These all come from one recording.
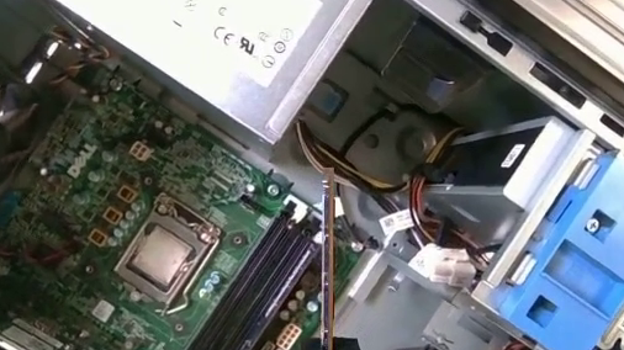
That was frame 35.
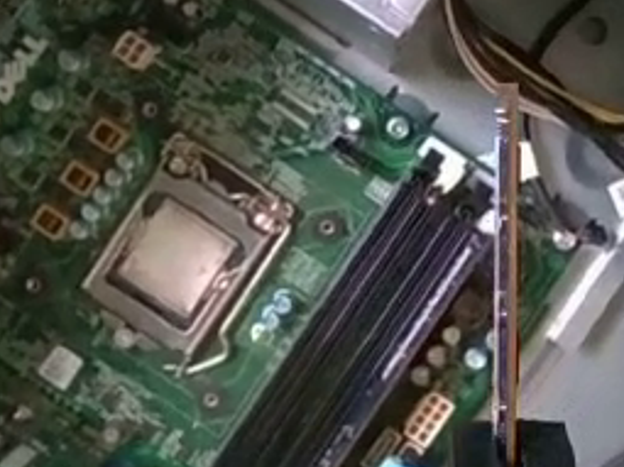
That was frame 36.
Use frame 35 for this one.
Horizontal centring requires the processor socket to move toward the right.
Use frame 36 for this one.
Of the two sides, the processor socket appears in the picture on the left.
